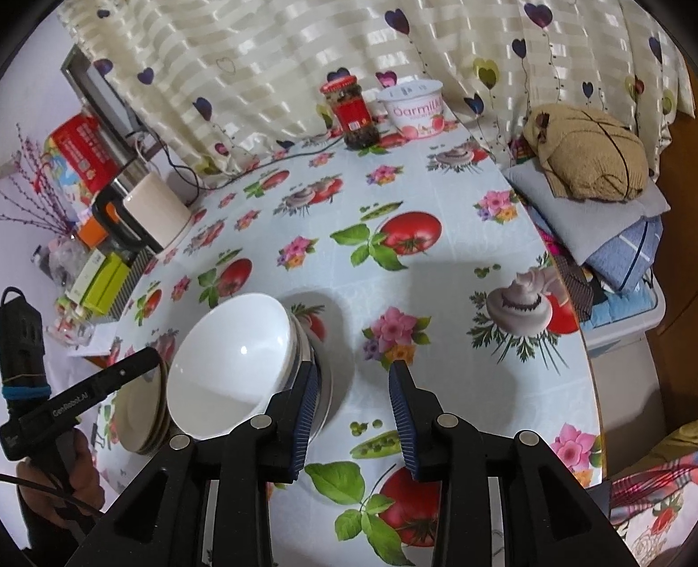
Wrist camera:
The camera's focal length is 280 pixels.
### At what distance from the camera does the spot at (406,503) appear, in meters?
0.139

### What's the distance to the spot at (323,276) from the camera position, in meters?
0.293

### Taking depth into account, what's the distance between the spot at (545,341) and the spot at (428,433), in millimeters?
158

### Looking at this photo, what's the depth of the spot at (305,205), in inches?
15.7

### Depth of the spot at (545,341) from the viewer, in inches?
6.5

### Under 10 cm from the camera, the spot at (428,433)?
yes

